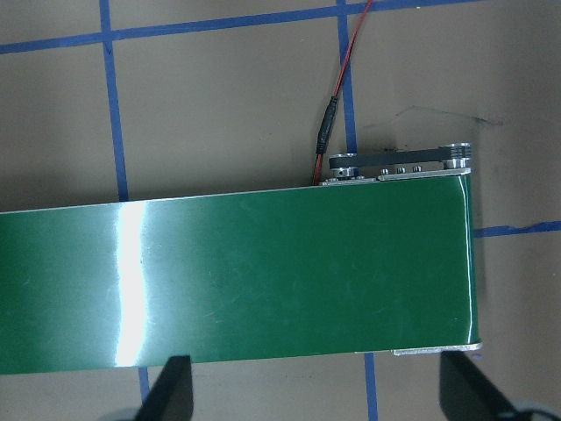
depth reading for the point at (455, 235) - 357 mm
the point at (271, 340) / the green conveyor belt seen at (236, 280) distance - 64 mm
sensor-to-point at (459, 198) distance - 354 mm
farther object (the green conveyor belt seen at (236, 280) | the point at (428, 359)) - The point at (428, 359)
